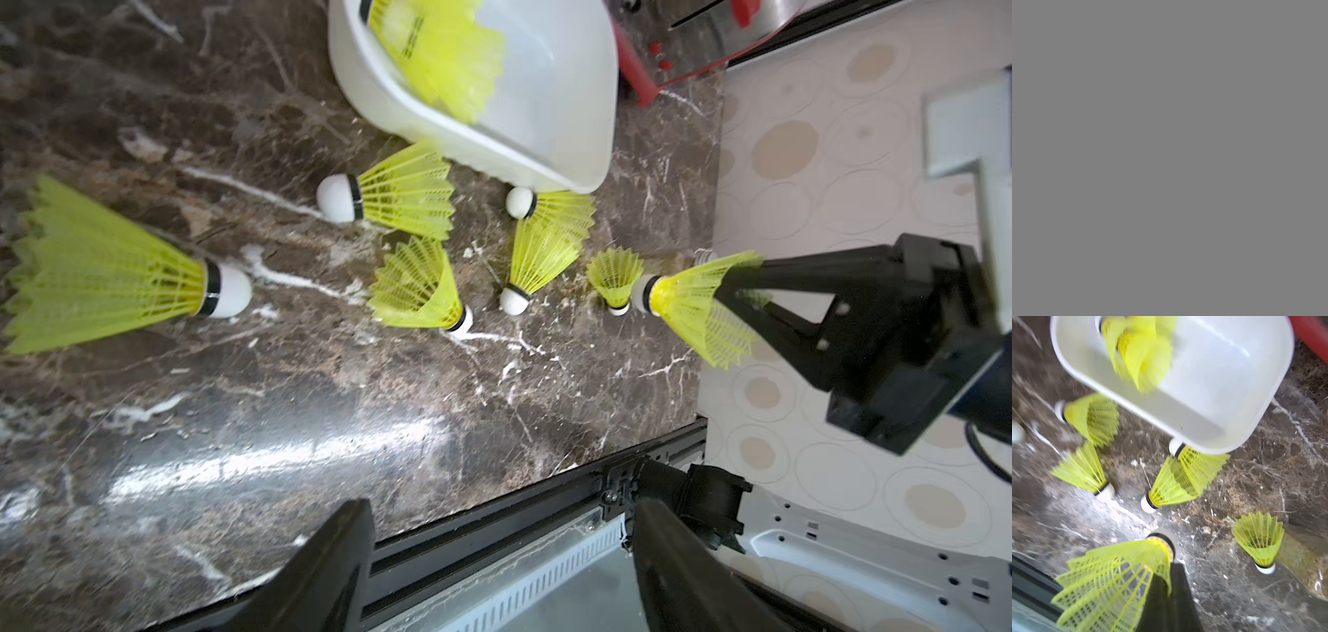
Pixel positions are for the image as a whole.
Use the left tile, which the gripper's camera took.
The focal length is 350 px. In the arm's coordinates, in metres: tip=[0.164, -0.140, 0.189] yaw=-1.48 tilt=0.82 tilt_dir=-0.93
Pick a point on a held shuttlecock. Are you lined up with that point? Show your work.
Held shuttlecock: at (684, 306)
Where the gripper would land if lowered vertically: (311, 379)
Error right in the image ≈ 0.171 m
Error up in the image ≈ 0.046 m
Image right, in the arm's axes = (cos(yaw), sin(yaw)) = (cos(-1.48), sin(-1.48)) = (0.091, -0.996)
Image up, in the arm's axes = (-sin(yaw), cos(yaw)) = (0.996, 0.091)
Move = error right · image right + error up · image up = 0.171 · (0.091, -0.996) + 0.046 · (0.996, 0.091) = (0.061, -0.166) m
New position = tip + move = (0.164, -0.140) + (0.061, -0.166) = (0.225, -0.306) m
Distance to move = √(0.061² + (-0.166)²) = 0.177 m
Lined up (within 0.02 m)? 0.177 ≥ 0.02, so no
